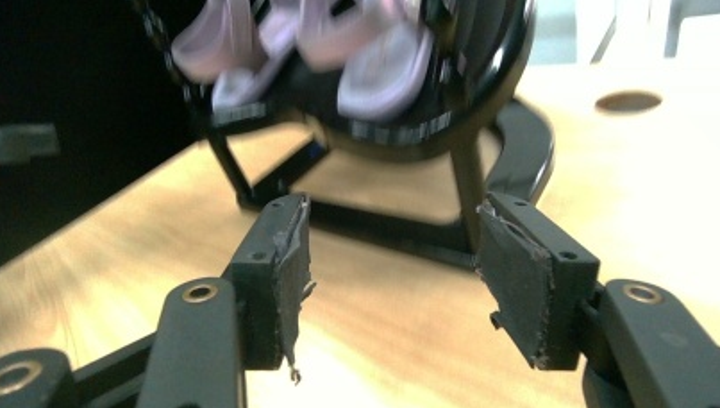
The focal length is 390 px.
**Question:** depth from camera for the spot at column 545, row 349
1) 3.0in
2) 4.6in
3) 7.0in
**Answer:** 1

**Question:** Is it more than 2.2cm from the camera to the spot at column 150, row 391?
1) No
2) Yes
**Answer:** 2

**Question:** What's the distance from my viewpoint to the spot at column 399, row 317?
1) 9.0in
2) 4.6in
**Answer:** 1

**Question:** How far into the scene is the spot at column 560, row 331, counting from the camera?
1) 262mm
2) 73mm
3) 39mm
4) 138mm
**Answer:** 2

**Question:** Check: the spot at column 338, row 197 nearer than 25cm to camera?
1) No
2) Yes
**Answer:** 1

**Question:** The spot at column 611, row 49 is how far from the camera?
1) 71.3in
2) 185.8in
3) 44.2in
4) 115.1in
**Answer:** 1

